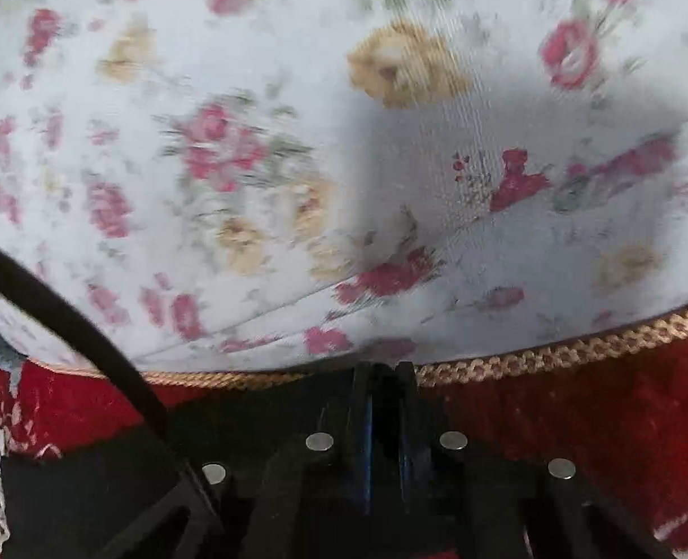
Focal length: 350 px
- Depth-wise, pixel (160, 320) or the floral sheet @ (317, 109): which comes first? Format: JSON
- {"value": "floral sheet @ (317, 109)"}
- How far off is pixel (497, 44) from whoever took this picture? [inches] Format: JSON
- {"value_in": 2.7}
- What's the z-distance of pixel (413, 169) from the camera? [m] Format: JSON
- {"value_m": 0.096}
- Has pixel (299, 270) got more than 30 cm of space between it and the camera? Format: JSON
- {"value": false}
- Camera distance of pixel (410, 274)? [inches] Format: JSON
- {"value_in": 4.8}
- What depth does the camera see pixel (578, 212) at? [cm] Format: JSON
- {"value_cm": 9.3}
